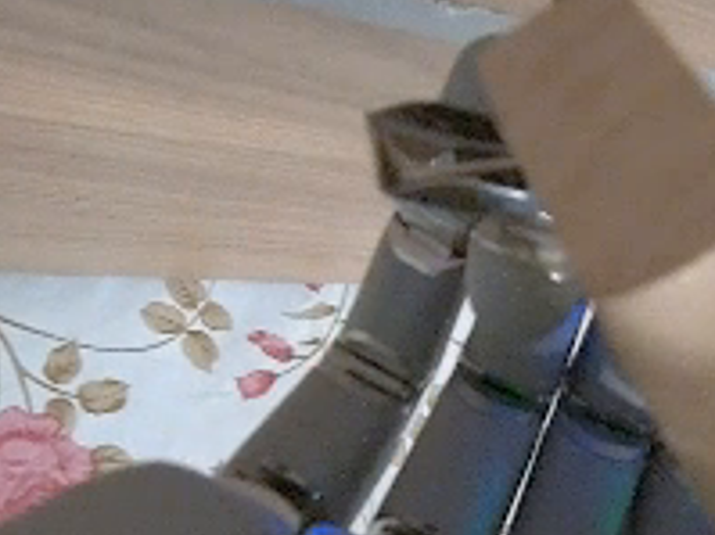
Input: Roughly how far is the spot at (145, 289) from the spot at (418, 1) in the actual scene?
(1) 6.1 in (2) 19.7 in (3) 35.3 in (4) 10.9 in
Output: 4
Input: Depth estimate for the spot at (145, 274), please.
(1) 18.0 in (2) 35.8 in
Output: 1
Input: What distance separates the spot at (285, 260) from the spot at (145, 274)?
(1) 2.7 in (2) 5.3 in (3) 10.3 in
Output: 1
